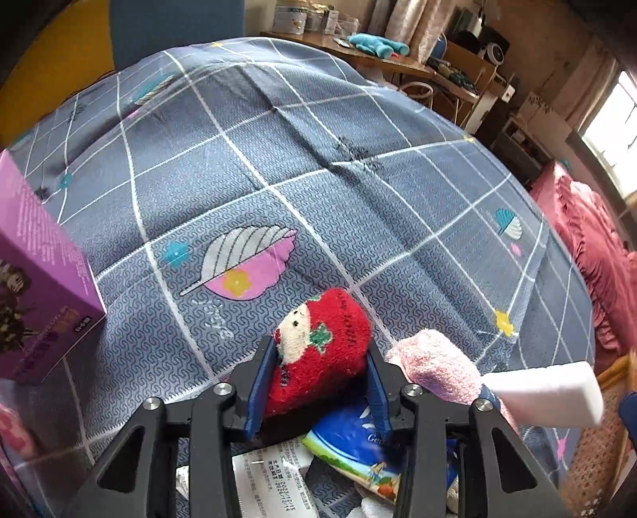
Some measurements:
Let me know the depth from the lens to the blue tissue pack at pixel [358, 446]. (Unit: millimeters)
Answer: Roughly 87 millimeters.
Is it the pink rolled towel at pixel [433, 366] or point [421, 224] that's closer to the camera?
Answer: The pink rolled towel at pixel [433, 366].
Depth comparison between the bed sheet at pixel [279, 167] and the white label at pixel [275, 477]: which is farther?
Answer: The bed sheet.
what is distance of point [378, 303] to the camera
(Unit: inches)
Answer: Roughly 6.3 inches.
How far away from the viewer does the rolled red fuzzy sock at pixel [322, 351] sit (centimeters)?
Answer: Roughly 10.2 centimeters.
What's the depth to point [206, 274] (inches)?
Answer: Roughly 5.7 inches.
